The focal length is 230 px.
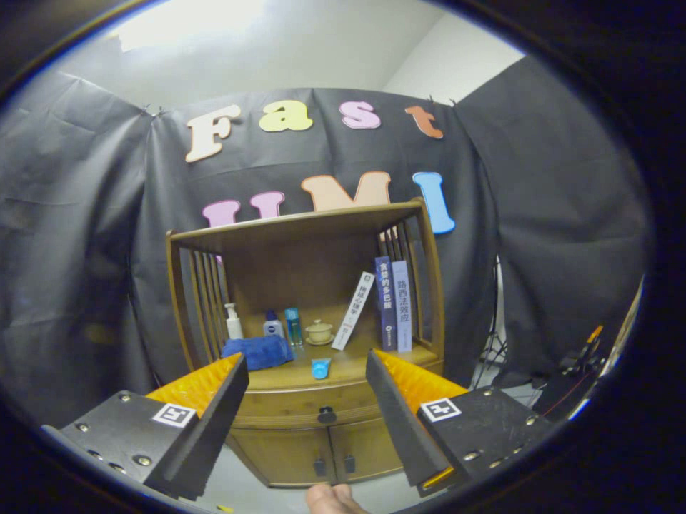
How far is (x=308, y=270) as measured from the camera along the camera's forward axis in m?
0.786

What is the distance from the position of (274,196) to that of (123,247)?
0.617 meters

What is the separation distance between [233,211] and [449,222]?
0.888m

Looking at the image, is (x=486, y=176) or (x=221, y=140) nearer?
(x=221, y=140)

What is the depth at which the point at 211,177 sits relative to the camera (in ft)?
2.520

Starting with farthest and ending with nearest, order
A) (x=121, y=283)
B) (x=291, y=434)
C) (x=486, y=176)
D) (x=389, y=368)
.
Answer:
(x=486, y=176)
(x=121, y=283)
(x=291, y=434)
(x=389, y=368)

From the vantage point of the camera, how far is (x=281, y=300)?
75.9 centimetres

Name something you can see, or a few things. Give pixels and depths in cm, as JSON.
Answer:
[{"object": "cabinet", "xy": [309, 427], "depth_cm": 38.7}, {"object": "book spines", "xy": [388, 303], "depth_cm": 56.5}, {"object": "countertop", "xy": [345, 368], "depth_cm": 49.1}]

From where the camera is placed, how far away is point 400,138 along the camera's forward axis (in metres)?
0.985

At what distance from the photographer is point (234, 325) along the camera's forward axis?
0.632 meters

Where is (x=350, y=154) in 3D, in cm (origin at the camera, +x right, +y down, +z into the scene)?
(4.7, -49.8, 90.8)

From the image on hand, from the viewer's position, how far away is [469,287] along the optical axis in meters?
0.947

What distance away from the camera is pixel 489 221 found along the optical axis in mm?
1004

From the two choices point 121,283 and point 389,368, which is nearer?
point 389,368

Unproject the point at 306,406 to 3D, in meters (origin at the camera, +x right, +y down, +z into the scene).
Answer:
(-0.063, 0.362, 0.394)

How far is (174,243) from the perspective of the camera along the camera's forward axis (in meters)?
0.401

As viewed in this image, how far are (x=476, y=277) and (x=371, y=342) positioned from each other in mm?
648

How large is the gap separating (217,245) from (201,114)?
866mm
